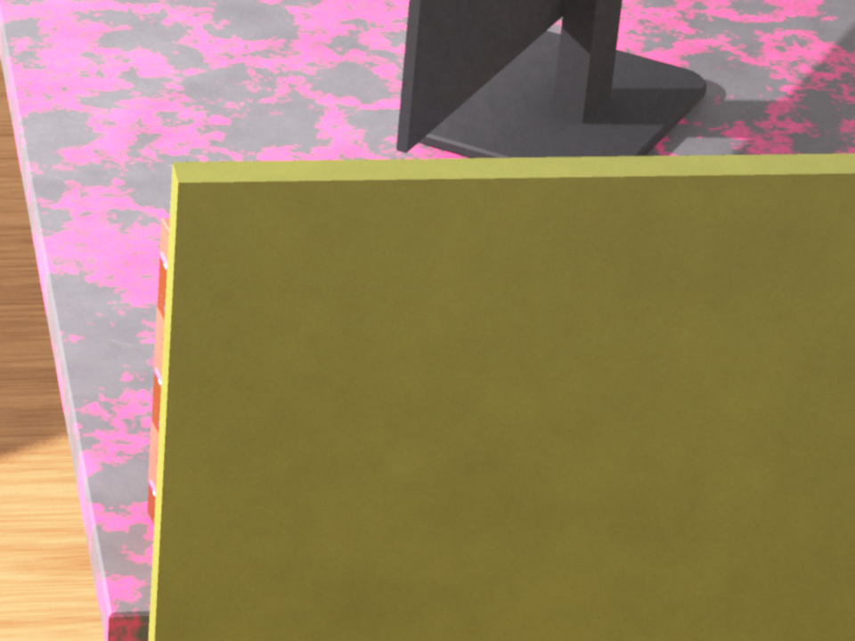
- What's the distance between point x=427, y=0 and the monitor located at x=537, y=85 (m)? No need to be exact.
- 0.3 m
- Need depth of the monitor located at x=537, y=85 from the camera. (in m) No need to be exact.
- 2.6 m
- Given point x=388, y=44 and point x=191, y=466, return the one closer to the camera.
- Point x=191, y=466
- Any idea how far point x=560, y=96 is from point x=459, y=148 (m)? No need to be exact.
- 0.1 m
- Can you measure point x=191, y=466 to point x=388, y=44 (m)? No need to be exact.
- 1.1 m
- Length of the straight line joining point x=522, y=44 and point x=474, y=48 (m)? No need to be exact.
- 0.1 m
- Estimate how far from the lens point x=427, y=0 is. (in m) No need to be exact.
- 2.2 m
